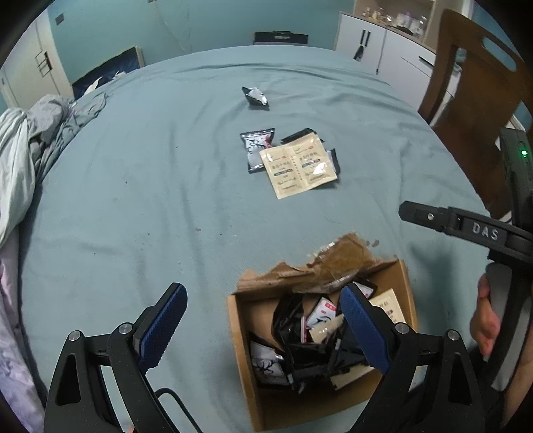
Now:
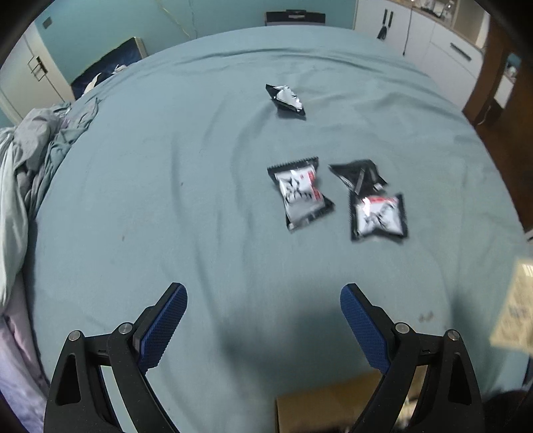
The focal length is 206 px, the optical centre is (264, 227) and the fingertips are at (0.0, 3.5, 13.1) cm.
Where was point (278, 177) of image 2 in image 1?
[245, 138]
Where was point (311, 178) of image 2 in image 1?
[267, 138]
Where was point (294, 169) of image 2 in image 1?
[257, 135]
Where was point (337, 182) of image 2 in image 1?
[286, 144]
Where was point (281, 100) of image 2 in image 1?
[251, 96]
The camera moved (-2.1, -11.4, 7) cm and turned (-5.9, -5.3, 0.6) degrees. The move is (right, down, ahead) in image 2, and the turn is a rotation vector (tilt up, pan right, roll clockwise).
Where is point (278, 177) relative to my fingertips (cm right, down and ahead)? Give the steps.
Match in image 1: (245, 138)
Lens distortion: too large to triangulate
Depth by eye ≈ 21.5 cm
Right of the camera ≈ 1.5 cm
Down from the camera ≈ -5.4 cm
Offset = (right, down, depth) - fingertips = (1.5, -5.4, 21.5) - (0.0, 3.5, 13.1) = (1.5, -8.9, 8.4) cm
Between the fingers? no
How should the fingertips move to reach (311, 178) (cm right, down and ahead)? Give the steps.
Match in image 1: (267, 138)
Lens distortion: too large to triangulate
Depth by eye ≈ 20.6 cm
Right of the camera ≈ 4.9 cm
Down from the camera ≈ -5.1 cm
Offset = (right, down, depth) - fingertips = (4.9, -5.1, 20.6) - (0.0, 3.5, 13.1) = (4.9, -8.6, 7.5) cm
Between the fingers? no
